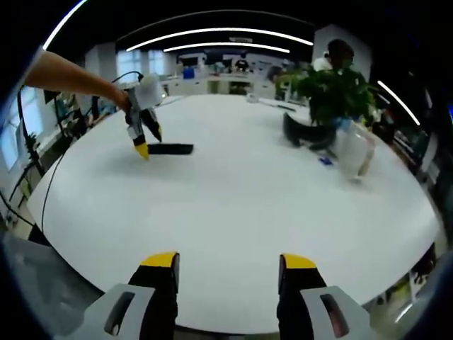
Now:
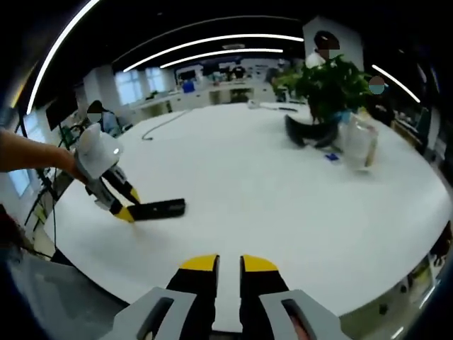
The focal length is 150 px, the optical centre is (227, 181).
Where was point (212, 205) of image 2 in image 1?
[201, 194]
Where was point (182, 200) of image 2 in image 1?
moved
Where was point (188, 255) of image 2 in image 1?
[172, 245]
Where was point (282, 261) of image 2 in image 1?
[269, 259]
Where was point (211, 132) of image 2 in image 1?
[206, 120]
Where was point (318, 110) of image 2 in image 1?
[317, 113]
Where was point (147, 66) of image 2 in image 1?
[150, 48]
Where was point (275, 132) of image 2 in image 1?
[272, 129]
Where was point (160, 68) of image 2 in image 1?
[163, 51]
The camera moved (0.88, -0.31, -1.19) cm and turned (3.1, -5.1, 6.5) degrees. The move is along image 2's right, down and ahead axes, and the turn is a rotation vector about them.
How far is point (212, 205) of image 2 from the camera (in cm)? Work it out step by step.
Same point in image 1: (201, 194)
Lens distortion: small
Without the rotation = (201, 194) rotated by (-3.1, 5.1, -6.5) degrees = (217, 204)
Parallax in x = 217 - 212 = 5 px, too small to triangulate
Depth ≈ 28.7 cm
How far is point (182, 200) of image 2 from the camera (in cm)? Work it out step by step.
Same point in image 1: it moved, so can't triangulate
Depth ≈ 28.1 cm
